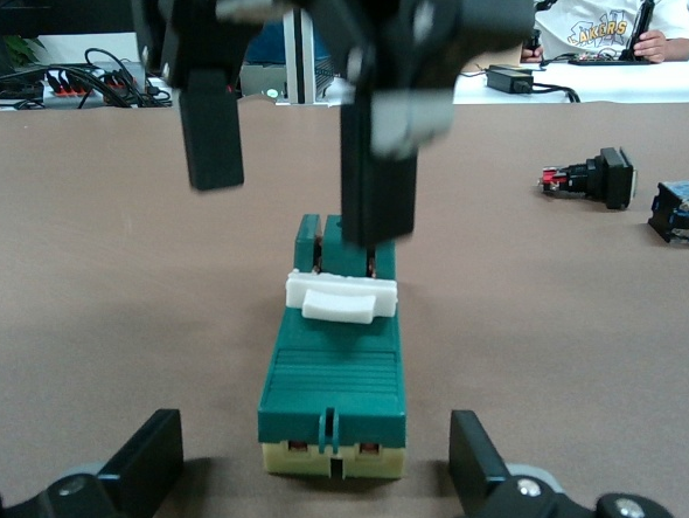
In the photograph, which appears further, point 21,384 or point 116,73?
point 116,73

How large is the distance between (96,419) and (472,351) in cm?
15.0

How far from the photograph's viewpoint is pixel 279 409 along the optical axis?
0.422 feet

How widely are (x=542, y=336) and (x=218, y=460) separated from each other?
14.5 cm

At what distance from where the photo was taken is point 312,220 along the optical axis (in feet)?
0.66

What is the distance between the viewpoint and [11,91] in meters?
0.79

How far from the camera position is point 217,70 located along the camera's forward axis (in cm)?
18.1

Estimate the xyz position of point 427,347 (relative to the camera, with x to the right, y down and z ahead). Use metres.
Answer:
(0.036, 0.039, 0.196)

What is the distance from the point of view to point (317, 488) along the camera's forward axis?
0.452 feet

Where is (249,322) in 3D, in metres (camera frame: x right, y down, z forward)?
(-0.045, 0.030, 0.214)

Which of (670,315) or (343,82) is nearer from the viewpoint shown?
(343,82)

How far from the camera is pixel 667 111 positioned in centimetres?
63.1

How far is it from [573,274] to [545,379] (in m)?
0.09

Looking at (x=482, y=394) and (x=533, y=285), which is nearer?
(x=482, y=394)

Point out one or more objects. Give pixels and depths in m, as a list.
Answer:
- background shirt [605,27]: 1.436 m

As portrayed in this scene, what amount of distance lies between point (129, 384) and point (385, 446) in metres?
0.11

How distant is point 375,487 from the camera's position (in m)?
0.14

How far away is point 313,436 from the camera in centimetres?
13.0
